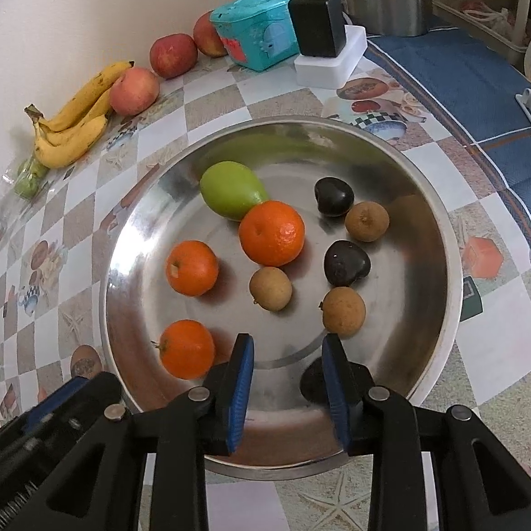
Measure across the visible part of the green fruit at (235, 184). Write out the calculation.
Physical size ≈ 3.9 cm
Opposite edges: (208, 206), (253, 171)
Apparent size = √((253 − 208)² + (206 − 171)²) = 57 px
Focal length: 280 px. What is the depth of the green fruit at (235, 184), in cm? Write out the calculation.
Distance = focal length × physical size / apparent size = 280 × 3.9 / 57 = 19.2 cm
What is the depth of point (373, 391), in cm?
7.8
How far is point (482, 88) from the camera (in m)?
0.20
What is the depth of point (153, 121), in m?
0.28
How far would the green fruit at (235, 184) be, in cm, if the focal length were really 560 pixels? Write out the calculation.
Distance = focal length × physical size / apparent size = 560 × 3.9 / 57 = 38.3 cm
